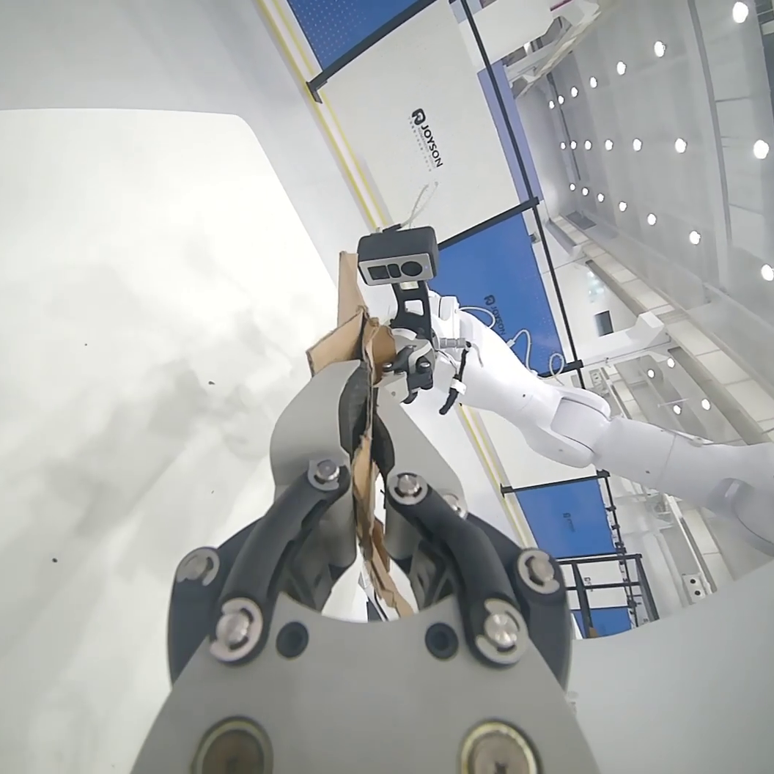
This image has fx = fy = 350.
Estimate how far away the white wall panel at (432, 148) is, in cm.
224.7
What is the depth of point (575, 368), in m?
3.101
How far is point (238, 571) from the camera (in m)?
0.067
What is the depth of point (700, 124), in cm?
365.8
